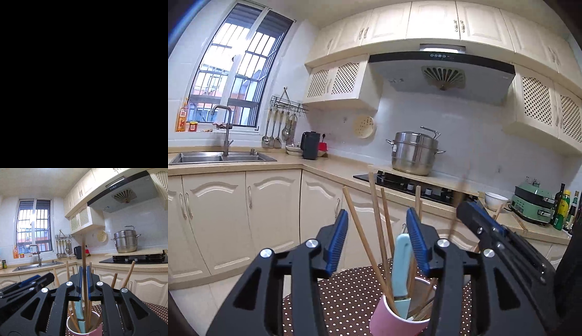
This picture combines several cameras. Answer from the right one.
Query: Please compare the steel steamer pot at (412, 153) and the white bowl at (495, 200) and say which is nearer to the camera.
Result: white bowl
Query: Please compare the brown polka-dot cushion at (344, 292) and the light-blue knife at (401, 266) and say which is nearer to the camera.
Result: light-blue knife
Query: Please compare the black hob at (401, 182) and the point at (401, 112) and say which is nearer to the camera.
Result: black hob at (401, 182)
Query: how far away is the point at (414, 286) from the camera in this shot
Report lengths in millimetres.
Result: 182
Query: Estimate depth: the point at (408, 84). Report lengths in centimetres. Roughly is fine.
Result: 113
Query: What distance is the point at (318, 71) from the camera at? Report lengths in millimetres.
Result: 1336
